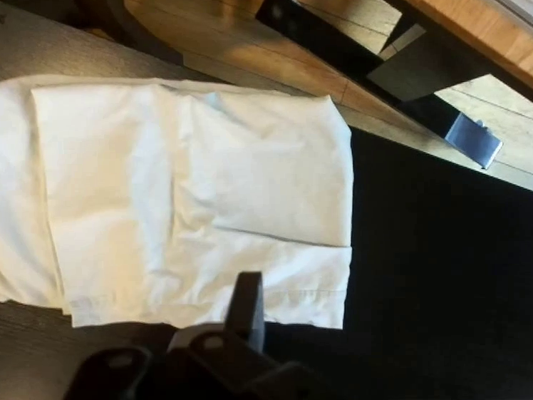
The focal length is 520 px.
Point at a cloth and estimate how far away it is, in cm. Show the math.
Location: (149, 187)
Edges: (149, 322), (151, 80)
Size in the image = √((151 - 149)² + (322 - 80)²) = 242 px
Physical size ≈ 24.3 cm
Distance from the camera = focal length · physical size / size in the image = 520 · 24.3 / 242 = 52.2 cm
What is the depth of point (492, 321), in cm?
58.7
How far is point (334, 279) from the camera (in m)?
0.55
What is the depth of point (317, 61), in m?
1.29
